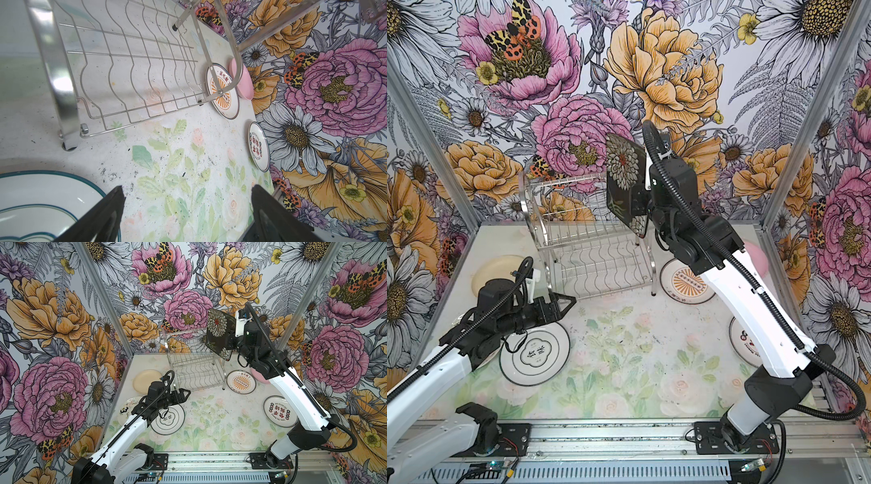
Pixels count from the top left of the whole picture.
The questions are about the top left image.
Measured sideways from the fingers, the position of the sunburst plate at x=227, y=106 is 15.0 cm to the right.
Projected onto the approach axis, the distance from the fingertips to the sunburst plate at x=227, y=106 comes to 40.5 cm.
